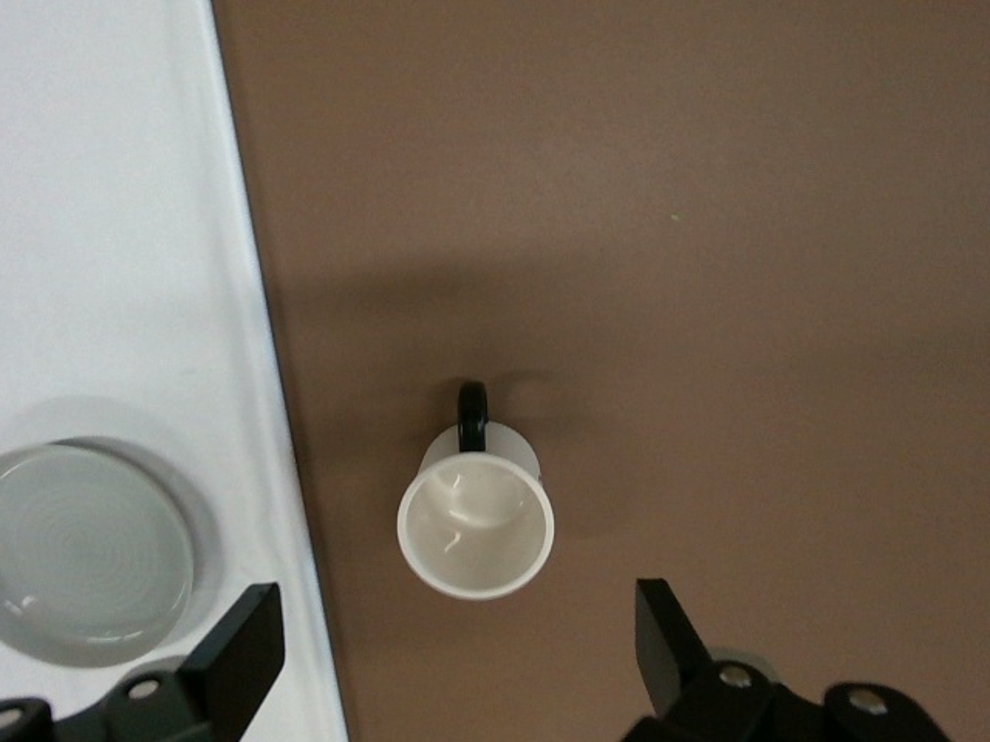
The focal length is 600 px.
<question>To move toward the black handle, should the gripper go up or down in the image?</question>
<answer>up</answer>
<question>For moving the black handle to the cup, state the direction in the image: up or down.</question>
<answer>down</answer>
